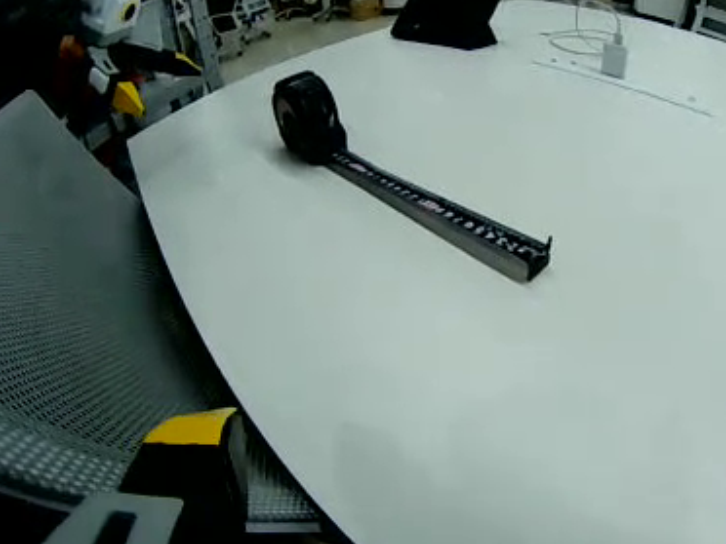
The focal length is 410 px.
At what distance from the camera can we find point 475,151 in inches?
14.94

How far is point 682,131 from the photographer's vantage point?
1.139 ft

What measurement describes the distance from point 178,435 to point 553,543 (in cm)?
15.8

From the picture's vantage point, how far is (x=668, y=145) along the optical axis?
1.087ft

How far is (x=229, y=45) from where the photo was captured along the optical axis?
13.957ft

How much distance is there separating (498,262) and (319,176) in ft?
0.686

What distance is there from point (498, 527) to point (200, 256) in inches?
11.96

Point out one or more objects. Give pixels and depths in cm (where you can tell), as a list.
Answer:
- mesh chair [14,312]
- tape measure [307,116]: 38.1 cm

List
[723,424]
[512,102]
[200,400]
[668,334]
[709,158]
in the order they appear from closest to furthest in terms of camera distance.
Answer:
[723,424] < [668,334] < [200,400] < [709,158] < [512,102]

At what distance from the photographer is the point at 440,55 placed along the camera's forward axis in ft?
2.051

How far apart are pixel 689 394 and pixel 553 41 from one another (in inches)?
27.95

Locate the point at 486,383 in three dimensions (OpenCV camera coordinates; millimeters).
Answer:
(64, 62, 213)

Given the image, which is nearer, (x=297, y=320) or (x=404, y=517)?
(x=404, y=517)

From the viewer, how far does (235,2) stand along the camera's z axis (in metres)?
4.046

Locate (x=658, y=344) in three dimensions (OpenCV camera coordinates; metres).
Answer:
(0.168, 0.048, 0.195)

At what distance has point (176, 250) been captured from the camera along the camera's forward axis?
1.188 feet

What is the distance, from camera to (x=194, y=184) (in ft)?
1.473

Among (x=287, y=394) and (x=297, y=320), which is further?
(x=297, y=320)
